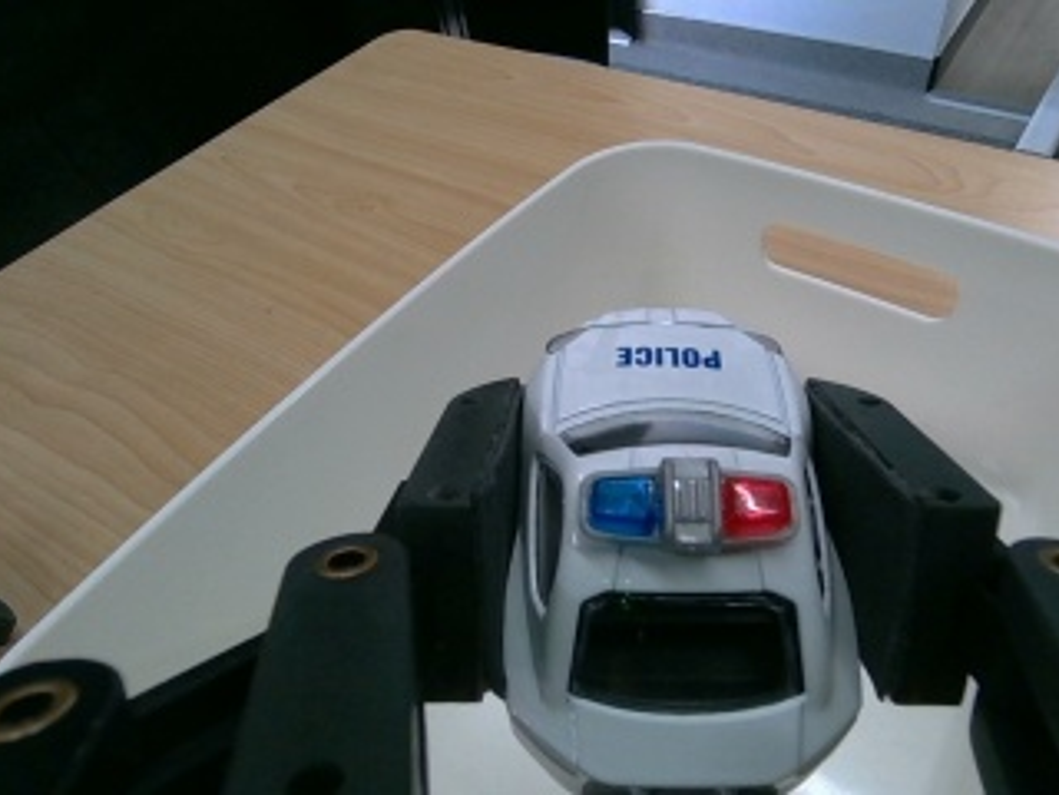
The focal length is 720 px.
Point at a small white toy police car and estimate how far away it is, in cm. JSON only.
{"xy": [683, 670], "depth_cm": 7.5}
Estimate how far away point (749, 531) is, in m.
0.076
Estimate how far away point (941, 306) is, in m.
0.329
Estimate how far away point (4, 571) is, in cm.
27.9
